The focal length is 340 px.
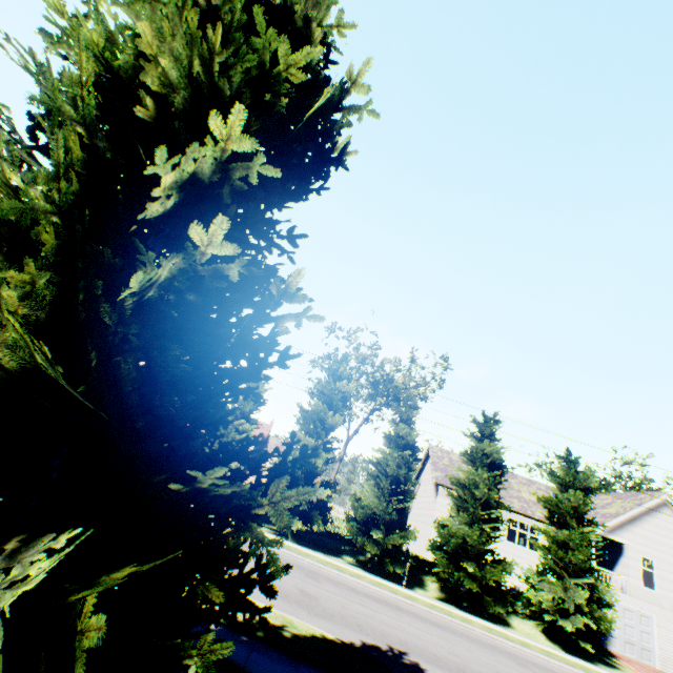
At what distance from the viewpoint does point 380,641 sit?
342 inches

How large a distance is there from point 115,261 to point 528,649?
21.0 metres

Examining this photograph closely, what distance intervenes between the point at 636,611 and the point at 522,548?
743 centimetres

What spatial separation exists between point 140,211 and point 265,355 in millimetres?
2263

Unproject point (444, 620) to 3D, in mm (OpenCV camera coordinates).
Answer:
(4589, 12112, 14328)

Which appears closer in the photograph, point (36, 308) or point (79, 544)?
point (36, 308)

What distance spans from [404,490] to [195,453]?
2036 cm

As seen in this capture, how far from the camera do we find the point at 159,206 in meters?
2.96

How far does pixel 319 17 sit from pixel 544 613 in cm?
2742

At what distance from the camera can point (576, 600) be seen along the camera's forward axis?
17.9 metres

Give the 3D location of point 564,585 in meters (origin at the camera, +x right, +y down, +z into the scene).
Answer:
(12.79, 13.97, 18.91)

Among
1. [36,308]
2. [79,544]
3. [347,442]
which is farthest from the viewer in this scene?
[347,442]

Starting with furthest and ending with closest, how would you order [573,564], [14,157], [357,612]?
1. [573,564]
2. [357,612]
3. [14,157]

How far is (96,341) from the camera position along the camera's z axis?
2.69 metres

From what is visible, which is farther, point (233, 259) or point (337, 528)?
point (337, 528)

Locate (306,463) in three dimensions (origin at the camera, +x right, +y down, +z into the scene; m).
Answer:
(-0.32, 1.37, 3.63)

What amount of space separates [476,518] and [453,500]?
62.0 inches

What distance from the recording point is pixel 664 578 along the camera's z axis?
23.8m

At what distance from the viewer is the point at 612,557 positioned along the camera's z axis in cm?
2558

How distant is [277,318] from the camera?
3213 mm

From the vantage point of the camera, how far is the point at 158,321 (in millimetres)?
3699

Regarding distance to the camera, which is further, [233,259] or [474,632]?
[474,632]

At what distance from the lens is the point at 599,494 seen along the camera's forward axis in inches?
1251
